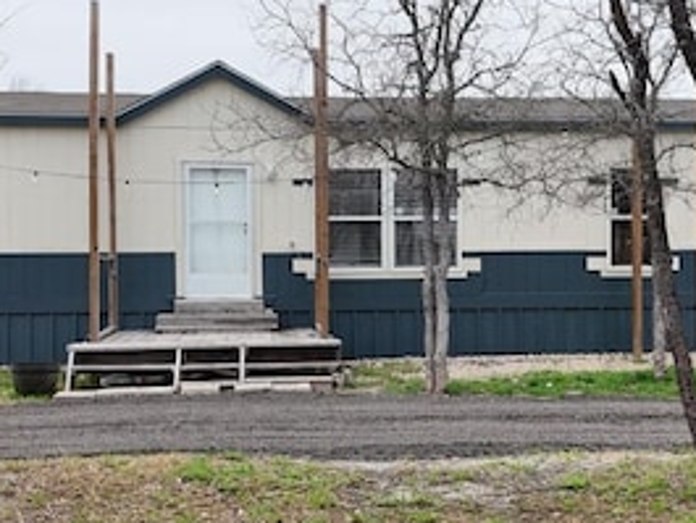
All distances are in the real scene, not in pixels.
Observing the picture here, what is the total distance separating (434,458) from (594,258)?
932cm

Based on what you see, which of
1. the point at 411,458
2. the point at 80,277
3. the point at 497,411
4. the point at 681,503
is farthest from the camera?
the point at 80,277

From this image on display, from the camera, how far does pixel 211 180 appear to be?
58.6ft

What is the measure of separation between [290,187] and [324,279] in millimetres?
2018

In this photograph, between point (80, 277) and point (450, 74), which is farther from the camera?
point (80, 277)

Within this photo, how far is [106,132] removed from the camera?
17.4 m

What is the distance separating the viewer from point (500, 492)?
26.6 feet

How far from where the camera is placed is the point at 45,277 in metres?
17.7

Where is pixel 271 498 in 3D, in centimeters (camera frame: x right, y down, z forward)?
(-48, 150, 783)

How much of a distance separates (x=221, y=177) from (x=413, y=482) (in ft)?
33.0

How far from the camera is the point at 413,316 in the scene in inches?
712

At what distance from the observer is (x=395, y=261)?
18.1 m

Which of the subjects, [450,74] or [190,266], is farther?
[190,266]

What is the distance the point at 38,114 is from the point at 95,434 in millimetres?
8064

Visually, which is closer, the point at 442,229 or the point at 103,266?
the point at 442,229

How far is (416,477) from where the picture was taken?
8678mm

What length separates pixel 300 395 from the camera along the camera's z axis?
14059 mm

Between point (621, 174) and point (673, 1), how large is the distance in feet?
34.6

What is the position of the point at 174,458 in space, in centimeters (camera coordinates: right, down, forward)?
(-127, 145, 911)

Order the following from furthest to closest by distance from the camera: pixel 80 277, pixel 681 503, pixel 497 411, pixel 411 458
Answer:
pixel 80 277, pixel 497 411, pixel 411 458, pixel 681 503

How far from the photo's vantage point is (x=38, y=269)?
1775 cm

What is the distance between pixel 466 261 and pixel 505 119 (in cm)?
219

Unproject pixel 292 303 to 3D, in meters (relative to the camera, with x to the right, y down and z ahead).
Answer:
(-0.80, 0.61, 17.91)
